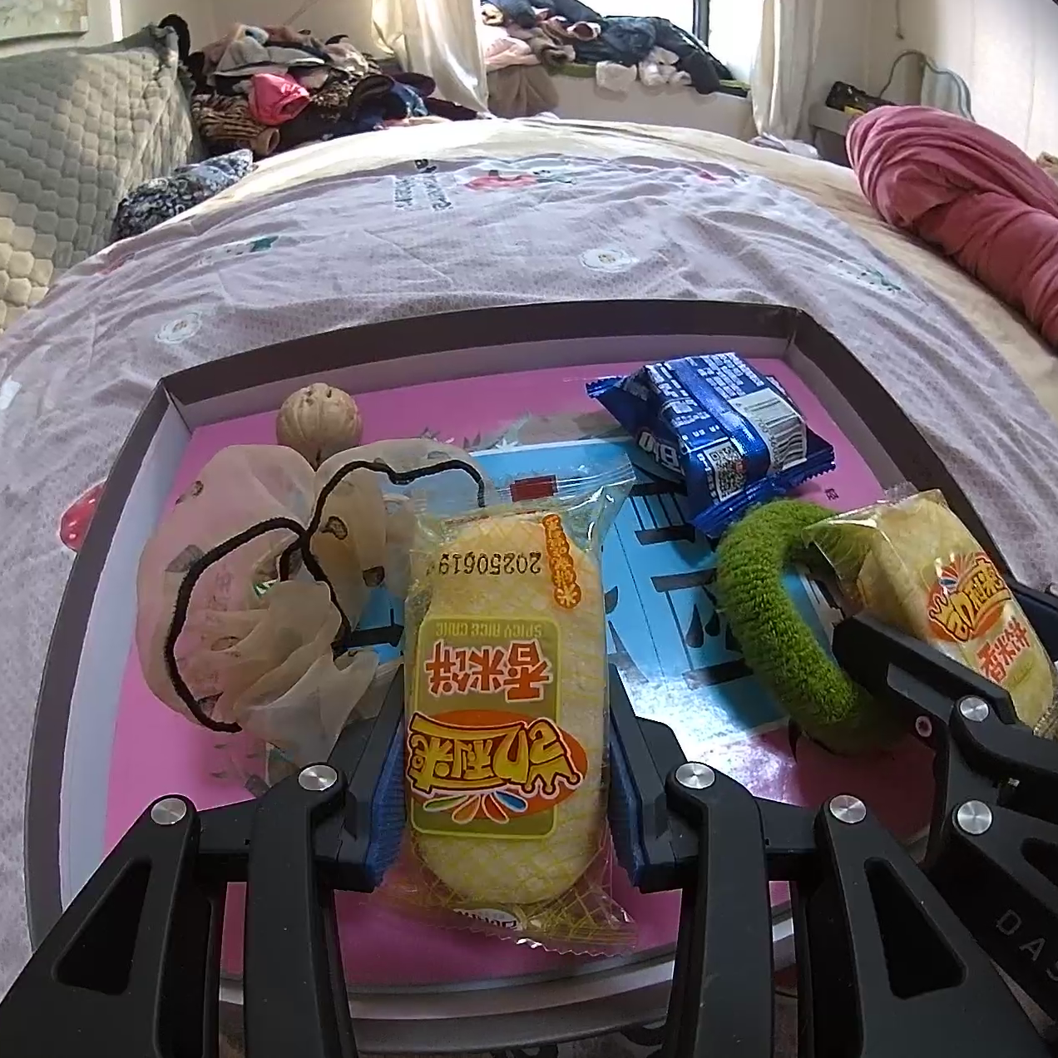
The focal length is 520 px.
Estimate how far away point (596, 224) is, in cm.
31.5
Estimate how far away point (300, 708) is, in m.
0.097
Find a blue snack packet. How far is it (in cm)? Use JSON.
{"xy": [720, 425], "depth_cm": 15.6}
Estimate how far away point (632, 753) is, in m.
0.085
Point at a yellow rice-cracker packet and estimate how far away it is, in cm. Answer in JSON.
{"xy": [508, 852], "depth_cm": 8.1}
